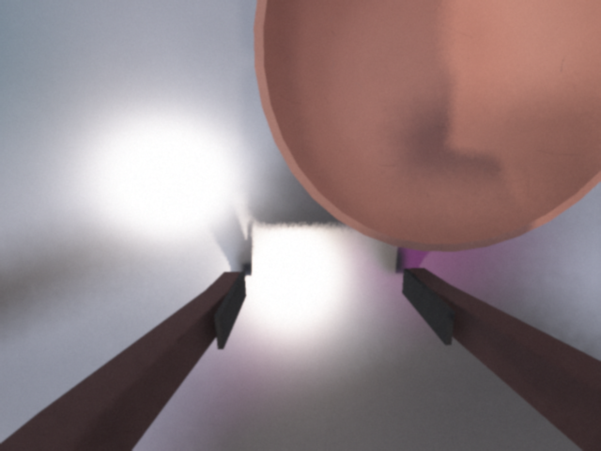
So how far away from us is point <364, 2> in this picture? [cm] About 10.4 cm.
How far is point <470, 256> to the bowl located at <435, 112>? [cm] About 7.4 cm.
Who's closer to the camera, point <470, 256> or point <460, 23>? Point <460, 23>.
